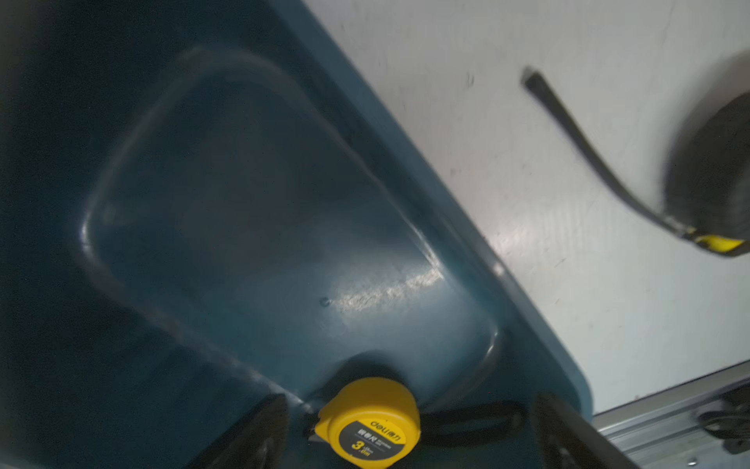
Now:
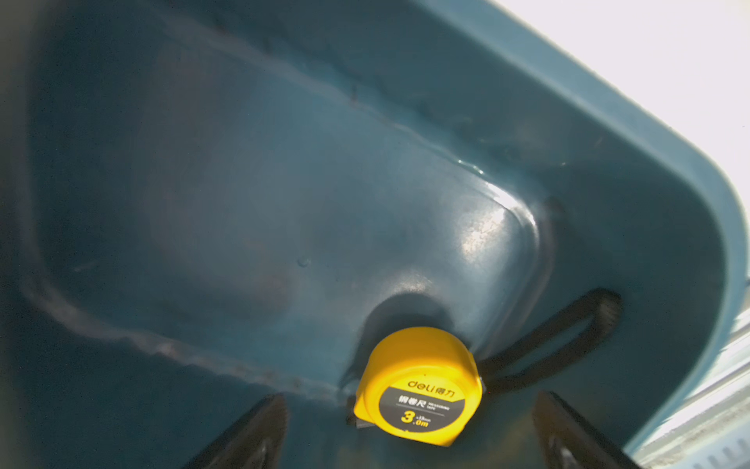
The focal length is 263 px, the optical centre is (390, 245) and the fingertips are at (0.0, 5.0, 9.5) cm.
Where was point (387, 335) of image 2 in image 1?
[362, 377]
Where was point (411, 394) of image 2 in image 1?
[369, 430]
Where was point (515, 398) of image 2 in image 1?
[439, 452]
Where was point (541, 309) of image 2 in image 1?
[473, 393]
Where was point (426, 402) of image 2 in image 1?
[376, 438]
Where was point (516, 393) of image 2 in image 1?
[440, 449]
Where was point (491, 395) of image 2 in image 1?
[422, 446]
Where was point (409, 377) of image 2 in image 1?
[374, 418]
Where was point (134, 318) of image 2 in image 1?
[153, 292]
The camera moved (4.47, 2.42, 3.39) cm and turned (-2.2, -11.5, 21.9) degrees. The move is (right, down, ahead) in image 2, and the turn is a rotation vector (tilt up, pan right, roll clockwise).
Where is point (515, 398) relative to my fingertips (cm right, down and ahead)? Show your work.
In image 1: (439, 452)
Lens distortion: small, but non-square pixels can throw off triangulation
Depth by eye ≈ 12.7 cm
Right of the camera ≈ 6.0 cm
Down from the camera ≈ 6.9 cm
From the fingertips = (right, down, depth) - fingertips = (6.0, 6.9, 12.7) - (0.0, 5.0, 9.5) = (6.0, 1.9, 3.2) cm
Between the fingers? no
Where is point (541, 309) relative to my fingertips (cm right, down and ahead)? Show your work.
In image 1: (473, 393)
Lens distortion: small, but non-square pixels can throw off triangulation
Depth by eye ≈ 12.9 cm
Right of the camera ≈ 7.3 cm
Down from the camera ≈ 2.9 cm
From the fingertips = (right, down, depth) - fingertips = (7.3, 2.9, 12.9) - (0.0, 5.0, 9.5) = (7.3, -2.1, 3.4) cm
Between the fingers? no
